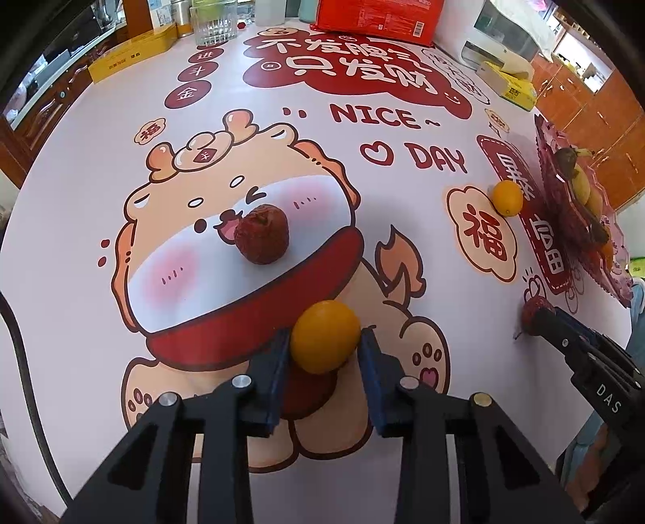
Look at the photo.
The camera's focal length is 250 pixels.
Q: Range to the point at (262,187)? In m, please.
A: 0.158 m
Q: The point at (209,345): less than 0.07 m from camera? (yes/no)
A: no
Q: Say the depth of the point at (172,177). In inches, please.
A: 6.0 in
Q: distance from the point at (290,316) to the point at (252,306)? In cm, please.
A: 2.2 cm
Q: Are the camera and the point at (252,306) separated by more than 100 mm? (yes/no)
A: yes
